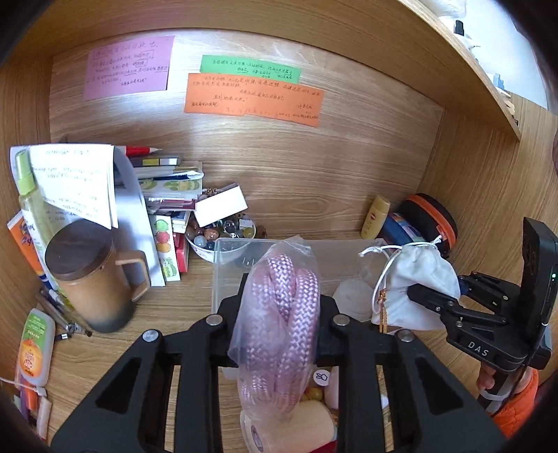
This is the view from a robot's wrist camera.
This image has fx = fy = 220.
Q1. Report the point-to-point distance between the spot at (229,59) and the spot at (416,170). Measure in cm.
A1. about 45.7 centimetres

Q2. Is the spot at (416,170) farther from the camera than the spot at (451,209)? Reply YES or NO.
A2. YES

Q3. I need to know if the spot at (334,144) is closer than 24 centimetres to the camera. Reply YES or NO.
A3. NO

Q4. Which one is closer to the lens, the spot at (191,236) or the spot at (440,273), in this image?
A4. the spot at (440,273)

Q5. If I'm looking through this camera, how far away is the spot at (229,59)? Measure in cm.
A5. about 22.5 centimetres

